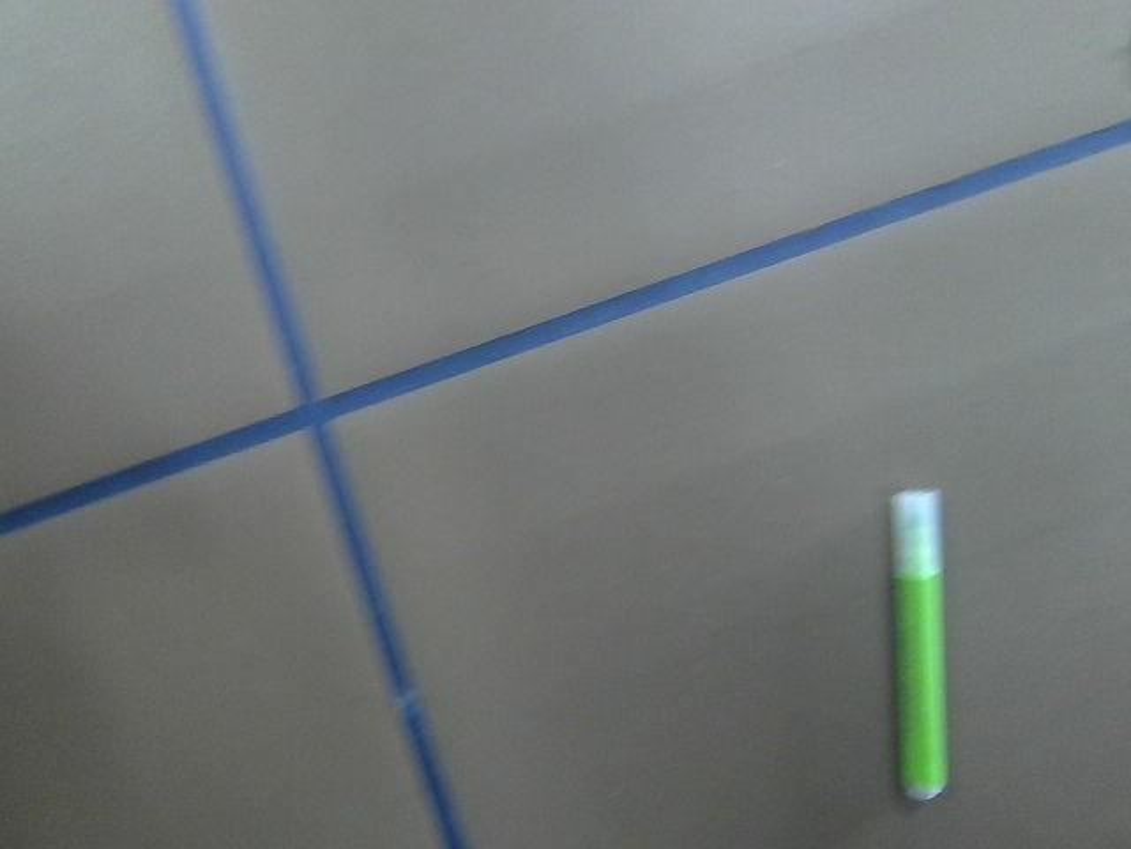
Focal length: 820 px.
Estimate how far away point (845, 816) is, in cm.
37.3
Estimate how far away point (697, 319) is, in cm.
37.0
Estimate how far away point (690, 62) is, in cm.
36.9
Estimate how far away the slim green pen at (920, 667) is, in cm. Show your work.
True size ≈ 14.0 cm
Edge pixels: (916, 490), (924, 800)
Size in the image = √((924 - 916)² + (800 - 490)²) = 310 px
Depth = focal length × true size / size in the image = 820 × 14.0 / 310 = 37.0 cm
